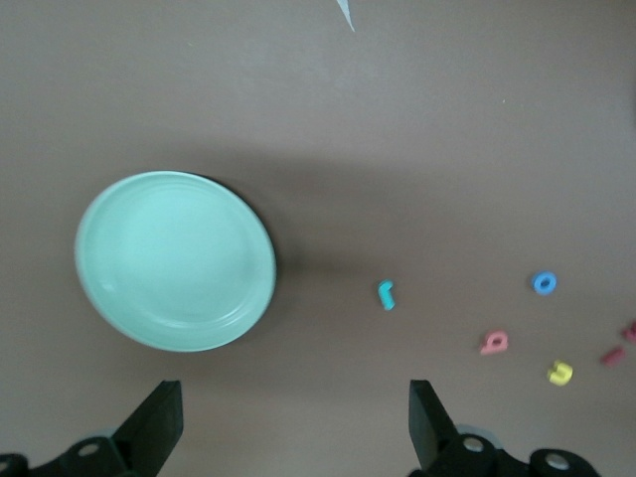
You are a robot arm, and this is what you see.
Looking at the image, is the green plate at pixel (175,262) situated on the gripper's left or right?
Left.
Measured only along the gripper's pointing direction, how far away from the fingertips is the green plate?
9.9 inches.
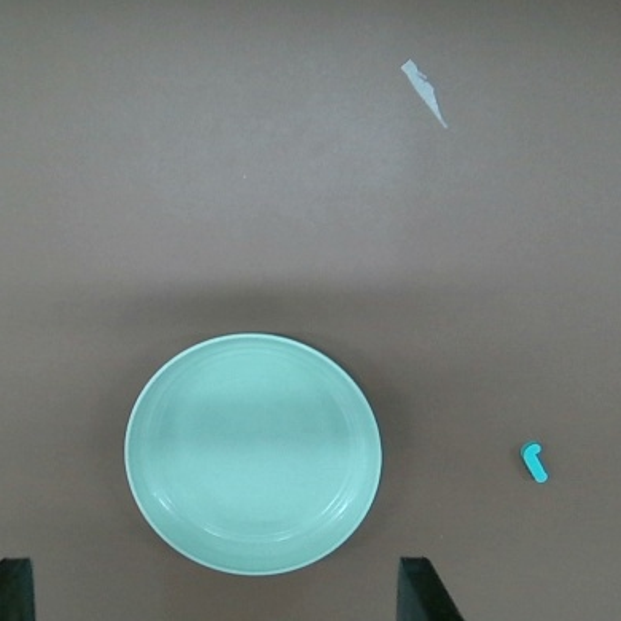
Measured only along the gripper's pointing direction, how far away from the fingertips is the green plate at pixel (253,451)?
13.0 inches.
